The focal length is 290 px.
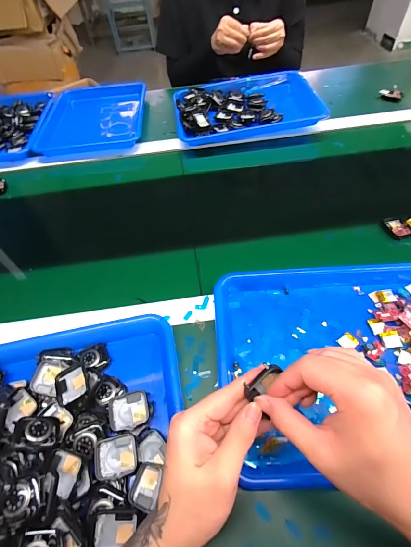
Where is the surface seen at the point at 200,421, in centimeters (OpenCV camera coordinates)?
(-0.4, 11.4, 22.6)

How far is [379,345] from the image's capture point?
371 mm

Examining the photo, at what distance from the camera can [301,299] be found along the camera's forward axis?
416 millimetres

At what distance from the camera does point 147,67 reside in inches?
89.51

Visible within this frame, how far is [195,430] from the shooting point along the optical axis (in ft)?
0.732

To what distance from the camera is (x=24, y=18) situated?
1.342m

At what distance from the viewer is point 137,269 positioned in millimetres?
911

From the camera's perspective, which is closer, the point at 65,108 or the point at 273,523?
the point at 273,523

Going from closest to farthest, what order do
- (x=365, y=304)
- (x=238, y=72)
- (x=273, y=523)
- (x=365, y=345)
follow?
(x=273, y=523) → (x=365, y=345) → (x=365, y=304) → (x=238, y=72)

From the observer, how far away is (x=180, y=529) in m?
0.202

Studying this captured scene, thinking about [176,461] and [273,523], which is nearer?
[176,461]

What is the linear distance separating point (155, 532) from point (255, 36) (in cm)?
95.9

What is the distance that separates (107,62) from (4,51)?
3.392 ft

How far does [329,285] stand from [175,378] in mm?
254

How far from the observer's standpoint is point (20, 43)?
4.582ft

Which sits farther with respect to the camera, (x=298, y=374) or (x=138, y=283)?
(x=138, y=283)

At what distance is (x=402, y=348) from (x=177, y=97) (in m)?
0.713

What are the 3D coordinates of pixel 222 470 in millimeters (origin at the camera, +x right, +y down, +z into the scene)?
(12, 142, 212)

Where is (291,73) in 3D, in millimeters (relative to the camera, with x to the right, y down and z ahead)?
(215, -502, 737)

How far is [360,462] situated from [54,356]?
335mm

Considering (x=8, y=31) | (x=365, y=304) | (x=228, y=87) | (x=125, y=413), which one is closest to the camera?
(x=125, y=413)

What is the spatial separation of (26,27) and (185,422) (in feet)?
6.157

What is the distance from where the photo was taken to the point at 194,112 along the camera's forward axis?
2.174 ft
